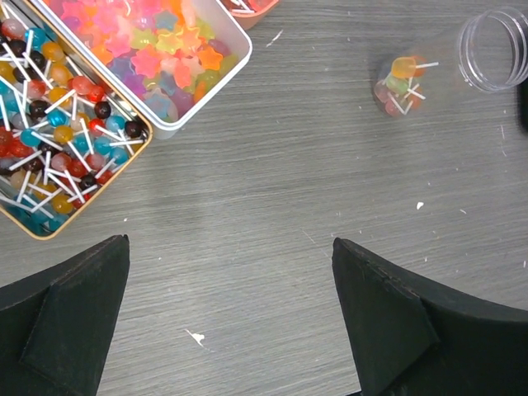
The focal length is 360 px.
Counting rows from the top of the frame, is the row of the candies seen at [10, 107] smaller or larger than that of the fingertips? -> smaller
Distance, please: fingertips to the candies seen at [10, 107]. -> about 8.8 inches
